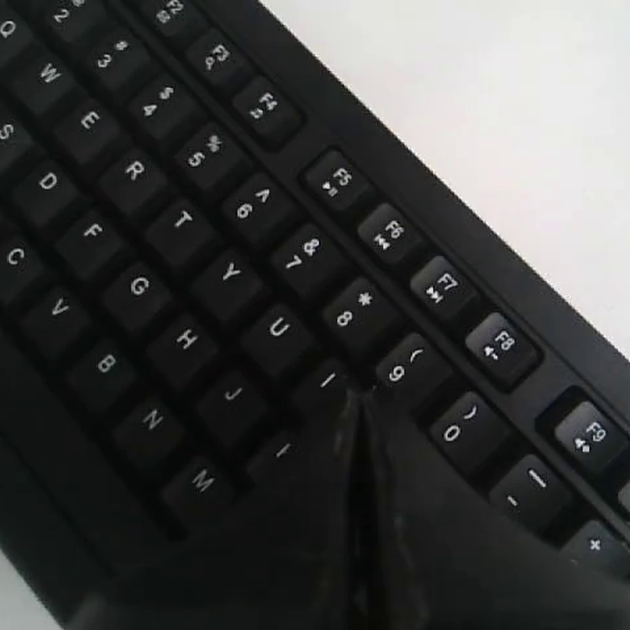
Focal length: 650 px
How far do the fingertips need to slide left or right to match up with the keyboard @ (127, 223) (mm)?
58 mm to the left.
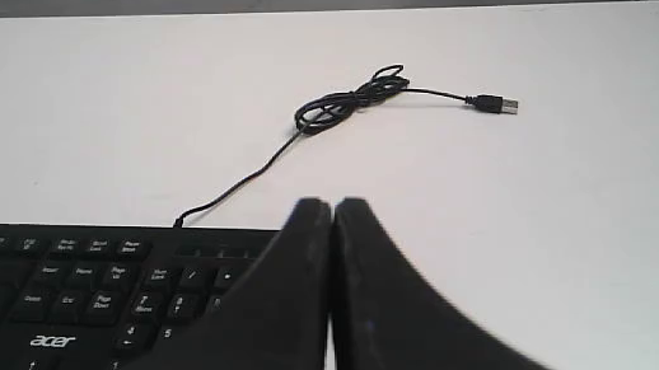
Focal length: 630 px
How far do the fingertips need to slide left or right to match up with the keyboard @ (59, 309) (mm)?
136 mm to the left.
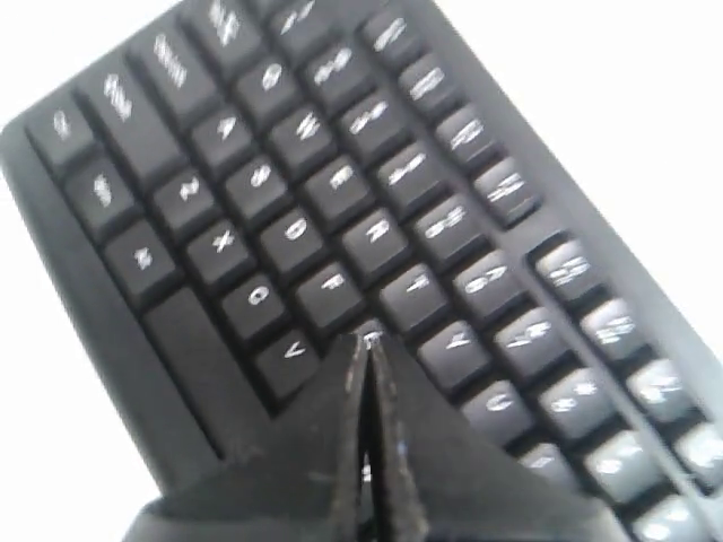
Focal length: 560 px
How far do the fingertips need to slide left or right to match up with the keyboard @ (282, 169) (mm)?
24 mm to the left.
